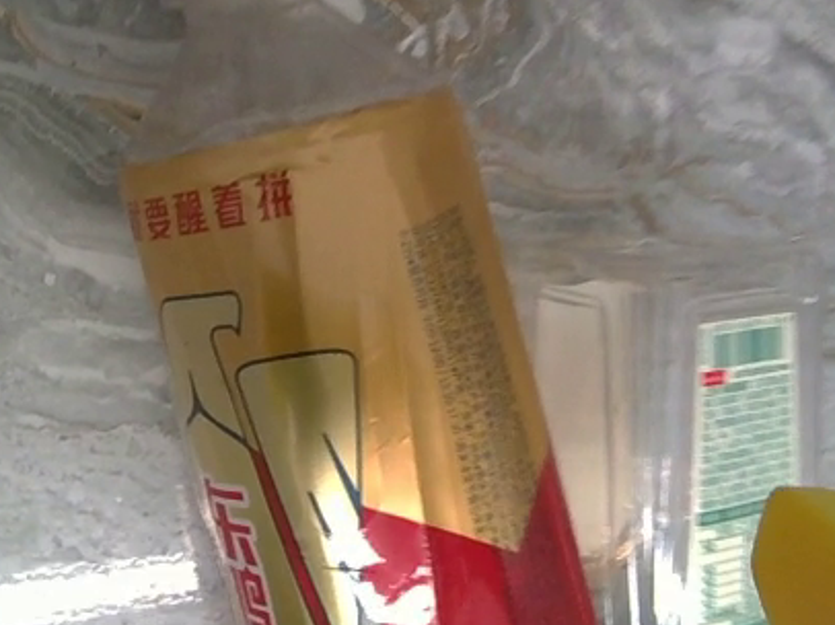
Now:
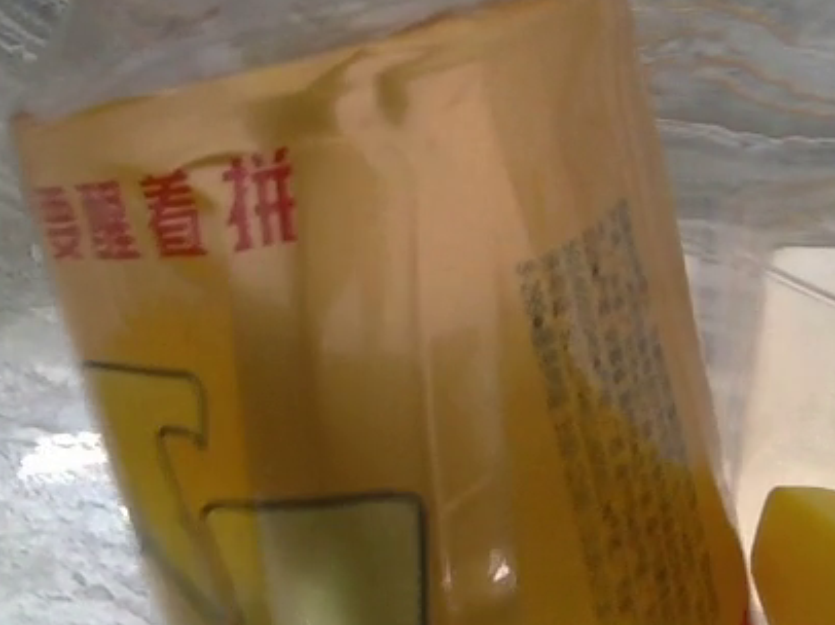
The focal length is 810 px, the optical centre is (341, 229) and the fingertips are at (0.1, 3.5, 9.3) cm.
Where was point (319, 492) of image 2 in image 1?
[303, 349]
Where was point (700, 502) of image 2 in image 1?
[512, 380]
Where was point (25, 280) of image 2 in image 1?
[38, 299]
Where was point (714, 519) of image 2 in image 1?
[524, 395]
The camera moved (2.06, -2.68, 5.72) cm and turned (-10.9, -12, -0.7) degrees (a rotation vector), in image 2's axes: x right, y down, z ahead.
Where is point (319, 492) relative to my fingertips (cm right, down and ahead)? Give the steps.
In image 1: (303, 349)
Lens distortion: small
With the camera's turn undone = (303, 349) rotated by (10.9, 12, 0.7) degrees = (473, 195)
Disparity in y = 195 − 492 = -297 px
Pixels from centre = 195 − 229 = -34 px
Depth = (focal length × move down − pixels from centre × move ahead) / disparity = (810 × (-2.68) − (-34) × 5.72) / (-297) = (-2170.8 − (-194.48)) / (-297) = -1976.32 / (-297) = 6.7 cm
Right of the camera = (x − centre x) × depth / focal length = (319 − 341) × 6.7 / 810 = -0.2 cm
Down from the camera = (y − centre y) × depth / focal length = (492 − 229) × 6.7 / 810 = 2.2 cm
From the fingertips = (right, down, depth) − fingertips = (-0.2, 2.2, 6.7) − (0.1, 3.5, 9.3) = (-0.3, -1.3, -2.6) cm
Is that point where the fingertips would close? no
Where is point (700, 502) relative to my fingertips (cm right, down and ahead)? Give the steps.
In image 1: (512, 380)
Lens distortion: small
With the camera's turn undone = (512, 380) rotated by (10.9, 12, 0.7) degrees = (695, 232)
Disparity in y = 232 − 502 = -270 px
Pixels from centre = 232 − 229 = 3 px
Depth = (focal length × move down − pixels from centre × move ahead) / disparity = (810 × (-2.68) − 3 × 5.72) / (-270) = (-2170.8 − 17.16) / (-270) = -2187.96 / (-270) = 8.1 cm
Right of the camera = (x − centre x) × depth / focal length = (700 − 341) × 8.1 / 810 = 3.6 cm
Down from the camera = (y − centre y) × depth / focal length = (502 − 229) × 8.1 / 810 = 2.7 cm
From the fingertips = (right, down, depth) − fingertips = (3.6, 2.7, 8.1) − (0.1, 3.5, 9.3) = (3.5, -0.8, -1.2) cm
Is that point where the fingertips would close? maybe
